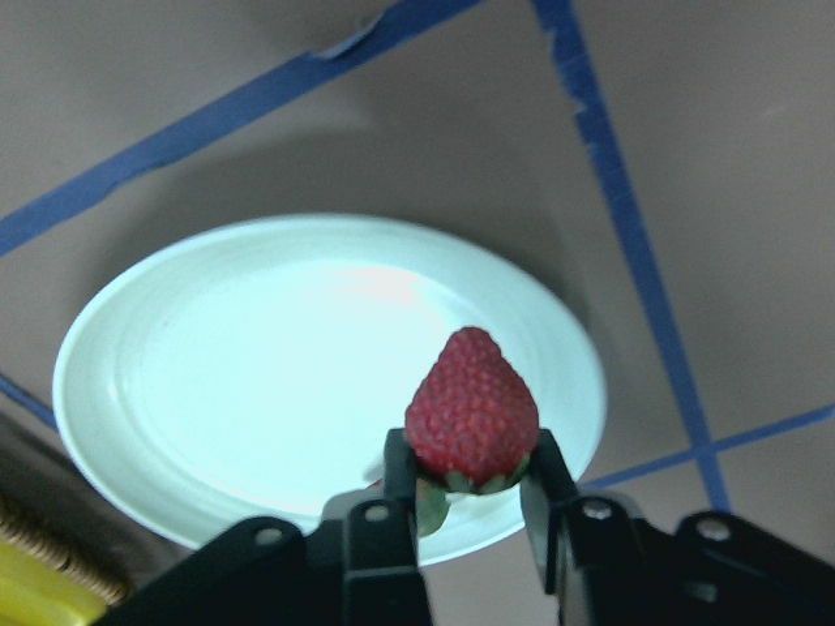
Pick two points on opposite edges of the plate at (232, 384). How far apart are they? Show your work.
Actual size ≈ 17.9 cm
Opposite edges: (59, 422), (571, 316)
Size in the image = √((571 − 59)² + (422 − 316)²) = 523 px
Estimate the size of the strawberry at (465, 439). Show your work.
Actual size ≈ 2.9 cm
Opposite edges: (438, 482), (511, 366)
Size in the image = √((511 − 438)² + (482 − 366)²) = 137 px
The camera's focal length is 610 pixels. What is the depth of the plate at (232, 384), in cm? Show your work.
Depth = focal length × actual size ÷ size in the image = 610 × 17.9 ÷ 523 = 20.9 cm
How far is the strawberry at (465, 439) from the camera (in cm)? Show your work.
Depth = focal length × actual size ÷ size in the image = 610 × 2.9 ÷ 137 = 12.9 cm
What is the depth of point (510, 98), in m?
0.175
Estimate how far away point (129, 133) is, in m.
0.173
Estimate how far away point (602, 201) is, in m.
0.198
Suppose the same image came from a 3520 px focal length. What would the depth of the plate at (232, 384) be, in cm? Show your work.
Depth = focal length × actual size ÷ size in the image = 3520 × 17.9 ÷ 523 = 120.5 cm
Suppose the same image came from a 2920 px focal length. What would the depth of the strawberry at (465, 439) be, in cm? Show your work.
Depth = focal length × actual size ÷ size in the image = 2920 × 2.9 ÷ 137 = 61.8 cm
